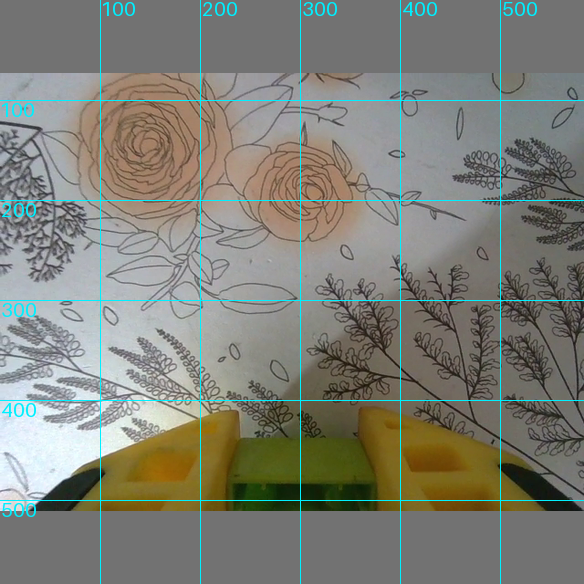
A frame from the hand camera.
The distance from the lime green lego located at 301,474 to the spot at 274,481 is 0.006 m.
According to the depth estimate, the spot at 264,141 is 0.095 m from the camera.
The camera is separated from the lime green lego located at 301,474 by 0.077 m.
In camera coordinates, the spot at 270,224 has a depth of 0.095 m.
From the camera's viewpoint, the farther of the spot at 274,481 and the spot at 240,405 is the spot at 240,405.
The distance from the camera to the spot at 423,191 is 0.096 m.
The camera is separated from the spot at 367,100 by 0.095 m.
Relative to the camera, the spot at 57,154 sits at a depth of 0.093 m.
